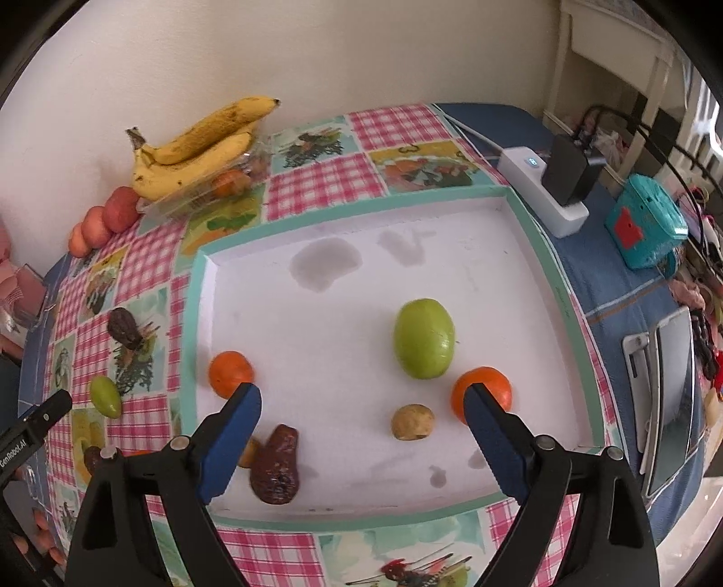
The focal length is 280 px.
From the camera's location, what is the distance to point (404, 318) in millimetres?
166

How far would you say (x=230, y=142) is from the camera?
25.2cm

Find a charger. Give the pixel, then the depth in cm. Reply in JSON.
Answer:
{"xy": [555, 189], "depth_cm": 19.9}

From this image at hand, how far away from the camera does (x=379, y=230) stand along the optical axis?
0.23 metres

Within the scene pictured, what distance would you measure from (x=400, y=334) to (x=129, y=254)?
0.39 metres

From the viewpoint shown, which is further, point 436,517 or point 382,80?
point 382,80

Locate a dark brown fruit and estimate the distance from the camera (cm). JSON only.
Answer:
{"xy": [278, 467], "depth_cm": 14.6}

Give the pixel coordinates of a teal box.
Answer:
(646, 225)

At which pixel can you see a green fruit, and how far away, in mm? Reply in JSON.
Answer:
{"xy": [423, 337], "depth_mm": 157}

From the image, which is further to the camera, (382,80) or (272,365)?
(382,80)

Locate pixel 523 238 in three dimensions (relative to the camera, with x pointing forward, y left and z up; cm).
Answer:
(20.2, -14.0, 6.1)

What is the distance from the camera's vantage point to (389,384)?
182mm

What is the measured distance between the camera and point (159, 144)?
12.03 inches

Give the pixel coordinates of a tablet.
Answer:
(669, 397)

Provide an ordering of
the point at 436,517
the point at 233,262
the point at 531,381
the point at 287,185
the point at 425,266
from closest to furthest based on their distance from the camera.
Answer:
the point at 436,517 < the point at 531,381 < the point at 425,266 < the point at 233,262 < the point at 287,185

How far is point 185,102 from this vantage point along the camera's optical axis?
0.26m

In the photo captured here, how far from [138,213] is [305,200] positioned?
1.076ft

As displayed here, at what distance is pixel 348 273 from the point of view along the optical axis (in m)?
0.22

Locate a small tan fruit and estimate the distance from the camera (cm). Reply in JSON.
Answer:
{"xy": [411, 422], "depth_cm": 15.3}

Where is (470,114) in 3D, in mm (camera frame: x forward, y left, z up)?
(327, -171, 305)

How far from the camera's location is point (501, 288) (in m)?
0.20

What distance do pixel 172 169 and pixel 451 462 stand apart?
418 mm

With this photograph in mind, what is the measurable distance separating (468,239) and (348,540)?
252 mm
